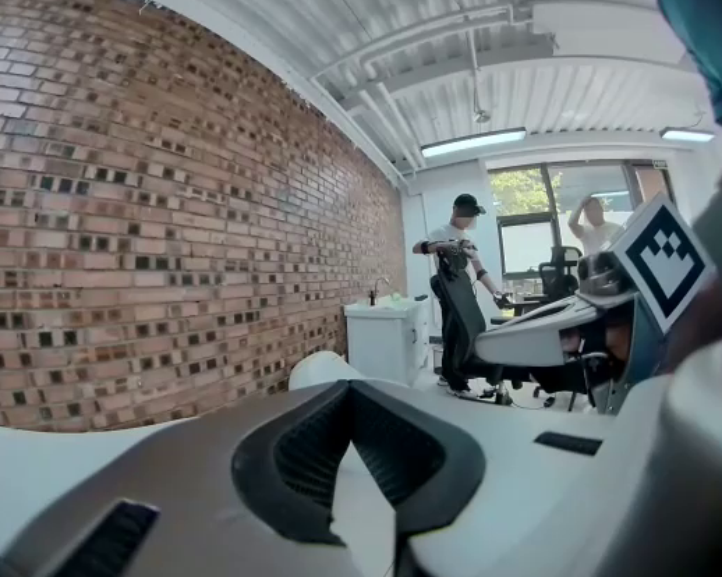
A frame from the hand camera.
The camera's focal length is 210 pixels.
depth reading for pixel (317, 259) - 5 feet
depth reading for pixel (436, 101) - 6 feet
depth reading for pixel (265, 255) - 3 feet
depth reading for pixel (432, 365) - 8 feet
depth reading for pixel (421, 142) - 9 feet
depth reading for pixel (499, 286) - 9 feet
